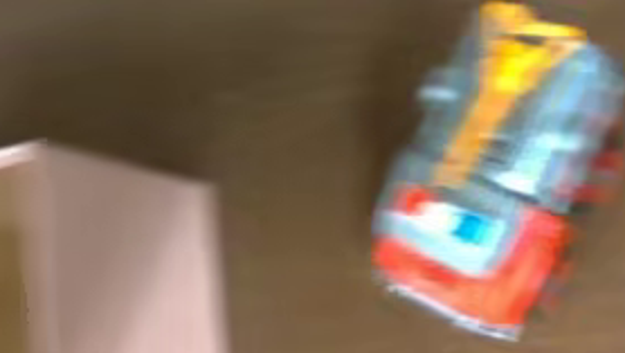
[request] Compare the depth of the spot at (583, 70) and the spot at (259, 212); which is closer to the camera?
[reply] The spot at (583, 70)
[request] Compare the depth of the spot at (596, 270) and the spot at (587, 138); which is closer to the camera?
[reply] The spot at (587, 138)
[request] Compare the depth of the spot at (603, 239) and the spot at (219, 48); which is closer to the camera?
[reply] The spot at (603, 239)
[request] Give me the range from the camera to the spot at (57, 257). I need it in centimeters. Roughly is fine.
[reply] 24 cm
